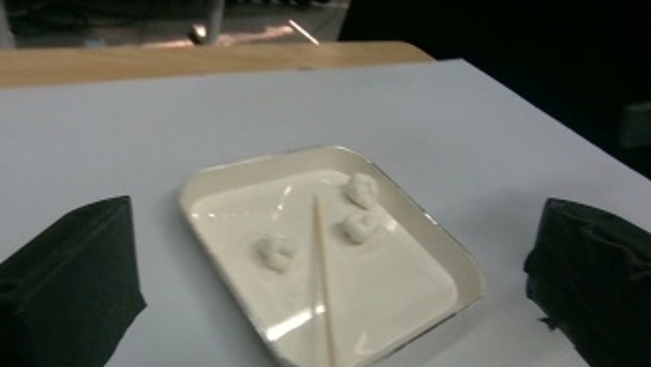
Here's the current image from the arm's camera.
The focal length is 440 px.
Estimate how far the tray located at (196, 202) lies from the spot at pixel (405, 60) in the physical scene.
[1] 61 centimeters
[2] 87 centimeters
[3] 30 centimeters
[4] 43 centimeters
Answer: 4
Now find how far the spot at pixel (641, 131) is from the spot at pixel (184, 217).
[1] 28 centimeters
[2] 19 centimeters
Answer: 1
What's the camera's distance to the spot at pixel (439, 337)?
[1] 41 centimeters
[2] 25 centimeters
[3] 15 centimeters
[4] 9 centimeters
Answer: 2
